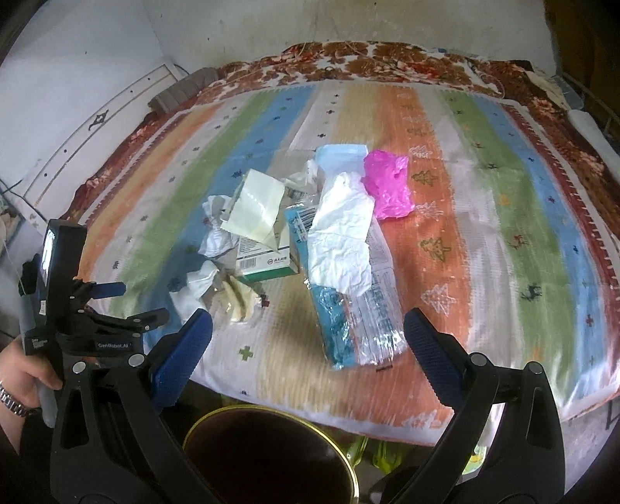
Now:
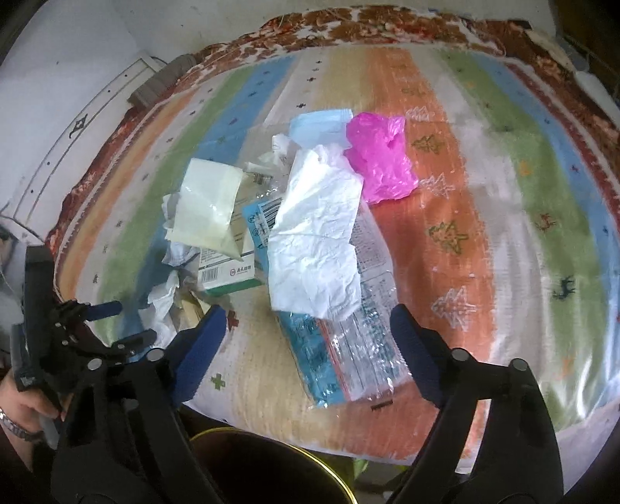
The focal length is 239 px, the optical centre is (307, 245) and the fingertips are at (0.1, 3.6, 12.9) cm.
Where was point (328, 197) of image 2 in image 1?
[350, 210]
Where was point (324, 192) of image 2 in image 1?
[347, 207]
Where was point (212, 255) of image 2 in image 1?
[251, 248]
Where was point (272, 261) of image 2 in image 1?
[311, 250]
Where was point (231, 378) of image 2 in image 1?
[260, 349]
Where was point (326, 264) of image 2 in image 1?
[349, 255]
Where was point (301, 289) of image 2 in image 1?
[331, 271]
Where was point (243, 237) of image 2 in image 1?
[280, 236]
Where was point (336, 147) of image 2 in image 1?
[355, 175]
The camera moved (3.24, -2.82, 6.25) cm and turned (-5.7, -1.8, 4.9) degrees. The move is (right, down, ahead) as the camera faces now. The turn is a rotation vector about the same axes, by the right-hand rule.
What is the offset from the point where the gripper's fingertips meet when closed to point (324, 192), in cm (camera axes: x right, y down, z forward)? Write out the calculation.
Same point in image 1: (347, 207)
Lens distortion: small
Corrected for the turn = (347, 207) rotated by (5.7, 1.8, -4.9) degrees = (351, 178)
Disparity in x = 351 - 324 = 27 px
Pixels from centre = 351 - 307 = 44 px
Depth = (focal length · move right - pixels from centre · move ahead) / disparity = (239 · 3.24 - 44 · 6.25) / 27 = (774.36 - 275) / 27 = 499.36 / 27 = 18.5 cm
Right of the camera = (x - centre x) · depth / focal length = (324 - 307) · 18.5 / 239 = 1.3 cm
Down from the camera = (y - centre y) · depth / focal length = (192 - 245) · 18.5 / 239 = -4.1 cm
Offset = (right, down, depth) - fingertips = (1.3, -4.1, 18.5) - (0.1, 3.6, 12.9) = (1.2, -7.7, 5.6) cm
Would the fingertips close on that exact spot? no
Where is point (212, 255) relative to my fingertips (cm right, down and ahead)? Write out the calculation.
Same point in image 1: (251, 248)
Lens distortion: too large to triangulate
Depth by eye ≈ 22.0 cm
Right of the camera ≈ -9.3 cm
Down from the camera ≈ 1.0 cm
Offset = (right, down, depth) - fingertips = (-9.3, 1.0, 22.0) - (0.1, 3.6, 12.9) = (-9.4, -2.6, 9.1) cm
Would the fingertips close on that exact spot? no
